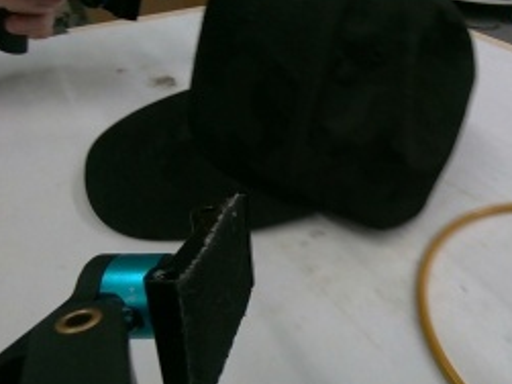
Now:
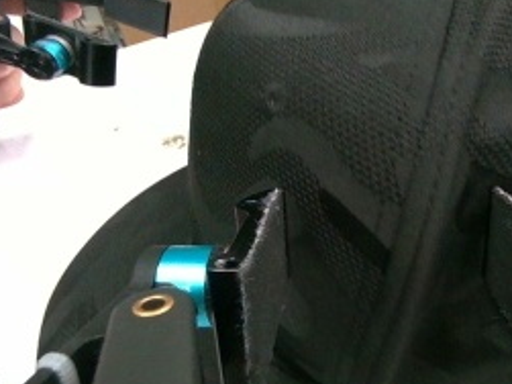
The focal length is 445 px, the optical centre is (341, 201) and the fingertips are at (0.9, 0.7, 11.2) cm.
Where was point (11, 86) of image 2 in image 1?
[48, 22]
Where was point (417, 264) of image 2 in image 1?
[309, 94]
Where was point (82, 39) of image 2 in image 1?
out of view
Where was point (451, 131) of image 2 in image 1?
[329, 31]
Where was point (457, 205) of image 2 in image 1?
[331, 68]
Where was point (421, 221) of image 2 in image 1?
[312, 74]
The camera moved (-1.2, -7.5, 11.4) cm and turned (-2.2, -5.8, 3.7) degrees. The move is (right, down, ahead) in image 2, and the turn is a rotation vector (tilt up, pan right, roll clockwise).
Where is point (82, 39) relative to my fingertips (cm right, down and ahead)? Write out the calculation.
In image 1: out of view, so can't triangulate
Depth ≈ 19.8 cm
Right of the camera ≈ -11.7 cm
Down from the camera ≈ -7.3 cm
Offset = (right, down, depth) − fingertips = (-11.7, -7.3, 19.8) − (0.9, 0.7, 11.2) = (-12.6, -8.0, 8.6) cm
Would the fingertips close on that exact spot? no
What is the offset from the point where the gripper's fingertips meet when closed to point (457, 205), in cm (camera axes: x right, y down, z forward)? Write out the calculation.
In image 1: (331, 68)
Lens distortion: small
Without the rotation = (331, 68) rotated by (2.2, 5.8, -3.7) degrees = (367, 48)
Shift in y = 48 − 205 = -157 px
Pixels from centre = 48 − 201 = -153 px
Depth = (focal length × move down − pixels from centre × move ahead) ÷ shift = (445 × (-7.5) − (-153) × 11.4) ÷ (-157) = (-3337.5 − (-1744.2)) ÷ (-157) = -1593.3 ÷ (-157) = 10.1 cm
Right of the camera = (x − centre x) × depth ÷ focal length = (457 − 341) × 10.1 ÷ 445 = 2.6 cm
Down from the camera = (y − centre y) × depth ÷ focal length = (205 − 201) × 10.1 ÷ 445 = 0.1 cm
Offset = (right, down, depth) − fingertips = (2.6, 0.1, 10.1) − (0.9, 0.7, 11.2) = (1.7, -0.6, -1.1) cm
Would the fingertips close on that exact spot? yes
